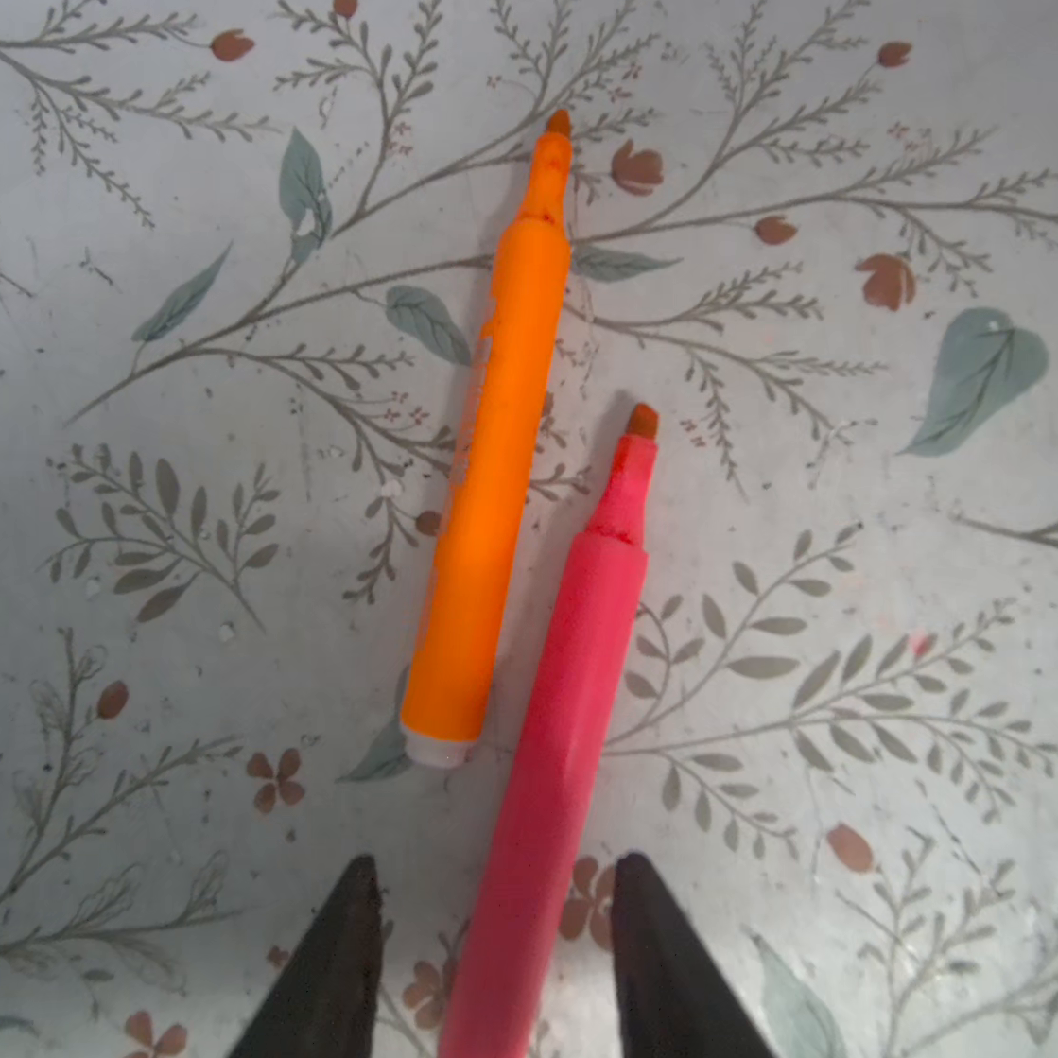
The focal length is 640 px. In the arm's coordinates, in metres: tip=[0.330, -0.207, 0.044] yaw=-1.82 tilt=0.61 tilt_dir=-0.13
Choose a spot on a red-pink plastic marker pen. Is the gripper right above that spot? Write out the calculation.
Red-pink plastic marker pen: at (502, 971)
Going straight down, the gripper lands at: (497, 848)
Offset right in the image ≈ 0.001 m
Offset up in the image ≈ -0.019 m
Image right, in the arm's axes = (cos(yaw), sin(yaw)) = (cos(-1.82), sin(-1.82)) = (-0.247, -0.969)
Image up, in the arm's axes = (-sin(yaw), cos(yaw)) = (0.969, -0.247)
Move = offset right × image right + offset up × image up = 0.001 × (-0.247, -0.969) + (-0.019) × (0.969, -0.247) = (-0.019, 0.004) m
Goal = tip + move = (0.330, -0.207) + (-0.019, 0.004) = (0.311, -0.203) m
Length of the move = √((-0.019)² + 0.004²) = 0.019 m
Lined up (within 0.02 m)? 0.019 < 0.02, so yes
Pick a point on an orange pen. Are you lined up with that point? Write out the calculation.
Orange pen: at (489, 478)
Going straight down, the gripper lands at: (497, 848)
Offset right in the image ≈ 0.000 m
Offset up in the image ≈ 0.062 m
Image right, in the arm's axes = (cos(yaw), sin(yaw)) = (cos(-1.82), sin(-1.82)) = (-0.247, -0.969)
Image up, in the arm's axes = (-sin(yaw), cos(yaw)) = (0.969, -0.247)
Move = offset right × image right + offset up × image up = 0.000 × (-0.247, -0.969) + 0.062 × (0.969, -0.247) = (0.060, -0.015) m
Goal = tip + move = (0.330, -0.207) + (0.060, -0.015) = (0.390, -0.222) m
Length of the move = √(0.060² + (-0.015)²) = 0.062 m
Lined up (within 0.02 m)? 0.062 ≥ 0.02, so no
